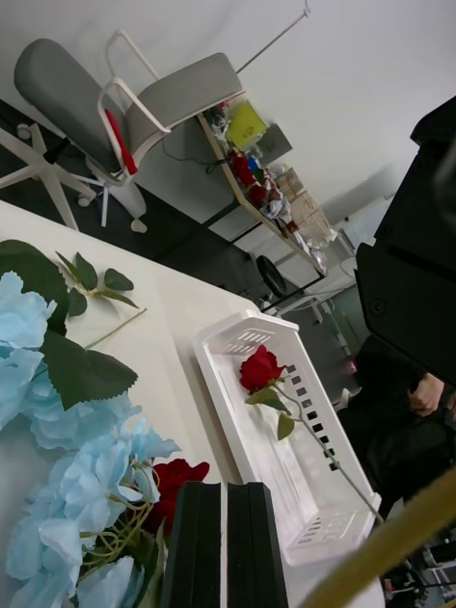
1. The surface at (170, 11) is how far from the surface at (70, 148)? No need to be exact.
approx 3 feet
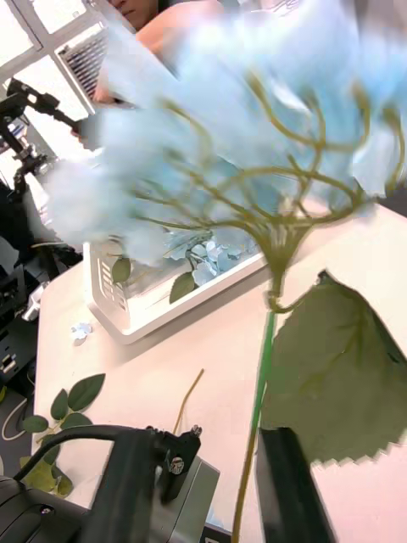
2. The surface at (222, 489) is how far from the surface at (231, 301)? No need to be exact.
approx 1 foot
